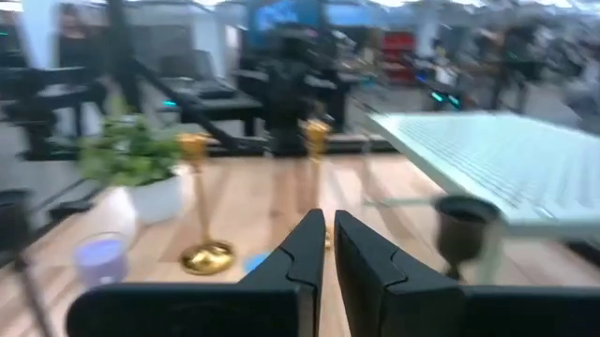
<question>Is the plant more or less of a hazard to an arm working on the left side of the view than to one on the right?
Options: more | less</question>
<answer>more</answer>
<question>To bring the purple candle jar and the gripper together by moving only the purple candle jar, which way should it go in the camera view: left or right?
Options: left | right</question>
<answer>right</answer>
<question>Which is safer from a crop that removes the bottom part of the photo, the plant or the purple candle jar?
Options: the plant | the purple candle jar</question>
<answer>the plant</answer>
